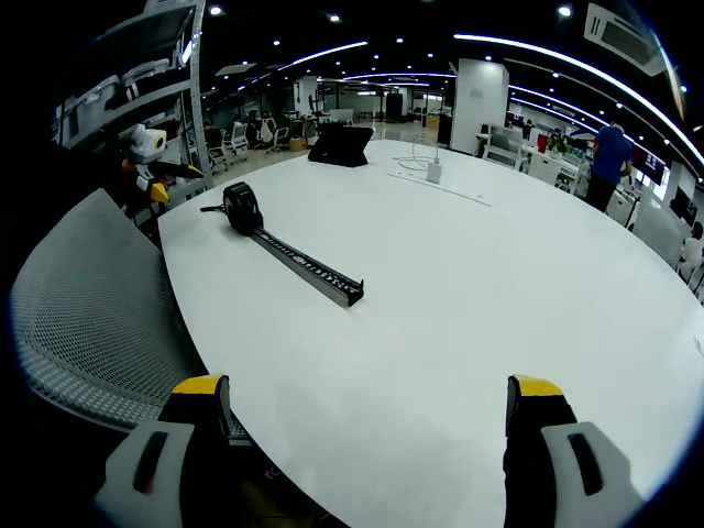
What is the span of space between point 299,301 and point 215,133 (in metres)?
4.803

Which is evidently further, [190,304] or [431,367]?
[190,304]

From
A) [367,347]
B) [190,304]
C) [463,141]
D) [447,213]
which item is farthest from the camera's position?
[463,141]

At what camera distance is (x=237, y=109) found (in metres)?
4.475

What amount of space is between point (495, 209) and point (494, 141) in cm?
270.8

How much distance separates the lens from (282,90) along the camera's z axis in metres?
4.778

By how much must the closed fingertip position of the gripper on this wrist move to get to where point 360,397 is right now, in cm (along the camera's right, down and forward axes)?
(-0.5, 4.7, 5.2)

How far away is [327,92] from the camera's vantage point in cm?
492.8

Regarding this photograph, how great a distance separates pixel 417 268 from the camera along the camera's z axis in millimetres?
308

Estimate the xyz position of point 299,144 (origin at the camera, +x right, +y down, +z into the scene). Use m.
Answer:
(-1.295, -2.645, 4.305)

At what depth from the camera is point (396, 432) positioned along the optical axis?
0.501 ft

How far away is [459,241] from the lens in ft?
1.183

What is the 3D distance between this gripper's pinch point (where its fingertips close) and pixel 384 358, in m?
0.087

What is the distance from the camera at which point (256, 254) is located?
13.17 inches

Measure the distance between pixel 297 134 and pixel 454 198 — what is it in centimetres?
515.7

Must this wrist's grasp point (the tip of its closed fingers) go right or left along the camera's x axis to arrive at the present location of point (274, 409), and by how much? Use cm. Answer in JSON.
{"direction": "left", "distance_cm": 7.8}

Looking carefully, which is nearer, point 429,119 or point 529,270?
point 529,270

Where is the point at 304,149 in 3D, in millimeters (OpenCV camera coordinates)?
(-1212, -2573, 4394)

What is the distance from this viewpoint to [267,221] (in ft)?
1.369

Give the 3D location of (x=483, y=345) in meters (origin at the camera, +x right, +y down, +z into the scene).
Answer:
(0.128, 0.080, 0.212)

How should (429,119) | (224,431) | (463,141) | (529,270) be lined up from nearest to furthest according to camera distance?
(224,431) → (529,270) → (463,141) → (429,119)

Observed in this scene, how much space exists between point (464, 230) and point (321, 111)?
5880mm

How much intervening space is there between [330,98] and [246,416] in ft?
22.367

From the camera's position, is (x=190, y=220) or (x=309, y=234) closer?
(x=309, y=234)

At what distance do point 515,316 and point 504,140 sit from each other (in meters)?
3.021

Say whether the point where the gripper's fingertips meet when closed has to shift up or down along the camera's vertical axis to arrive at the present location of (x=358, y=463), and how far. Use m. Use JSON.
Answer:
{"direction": "down", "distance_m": 0.085}

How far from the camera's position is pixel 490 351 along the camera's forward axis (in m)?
0.206
